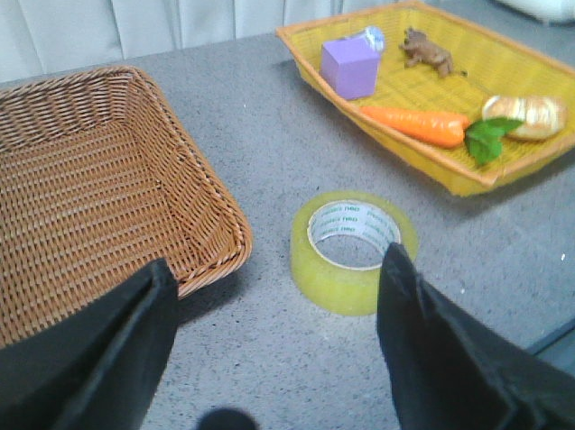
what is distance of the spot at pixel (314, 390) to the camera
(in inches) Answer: 13.5
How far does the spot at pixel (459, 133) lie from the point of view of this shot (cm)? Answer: 50.4
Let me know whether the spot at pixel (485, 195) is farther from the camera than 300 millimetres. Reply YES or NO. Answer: YES
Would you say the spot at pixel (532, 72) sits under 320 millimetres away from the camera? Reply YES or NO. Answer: NO
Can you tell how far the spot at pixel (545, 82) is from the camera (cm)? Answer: 57.6
